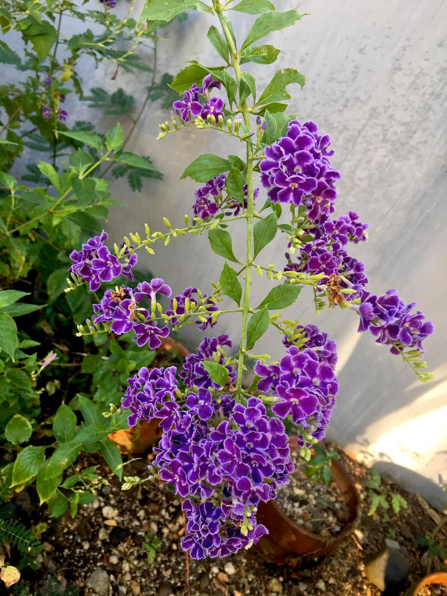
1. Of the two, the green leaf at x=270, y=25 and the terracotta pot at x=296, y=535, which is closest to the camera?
The green leaf.
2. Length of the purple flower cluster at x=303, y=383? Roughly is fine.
78 mm.
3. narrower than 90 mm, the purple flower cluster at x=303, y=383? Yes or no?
Yes.
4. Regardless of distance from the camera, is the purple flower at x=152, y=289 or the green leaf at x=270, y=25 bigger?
The green leaf.
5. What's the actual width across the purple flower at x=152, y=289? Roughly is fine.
16 mm.
